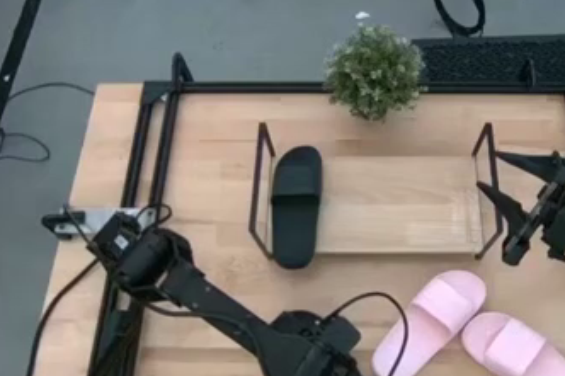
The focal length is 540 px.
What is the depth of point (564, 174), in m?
0.636
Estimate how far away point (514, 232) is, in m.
0.661
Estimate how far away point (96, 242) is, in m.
0.898
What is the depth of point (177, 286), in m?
0.643
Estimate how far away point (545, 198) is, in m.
0.666
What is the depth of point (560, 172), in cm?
63.6
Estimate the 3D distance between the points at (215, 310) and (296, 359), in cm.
11.4
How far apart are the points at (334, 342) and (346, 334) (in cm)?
2.2
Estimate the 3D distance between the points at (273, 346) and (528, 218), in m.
0.348
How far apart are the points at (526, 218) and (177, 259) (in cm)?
43.4
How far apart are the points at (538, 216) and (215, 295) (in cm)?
40.4
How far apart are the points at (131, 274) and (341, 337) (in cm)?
31.0
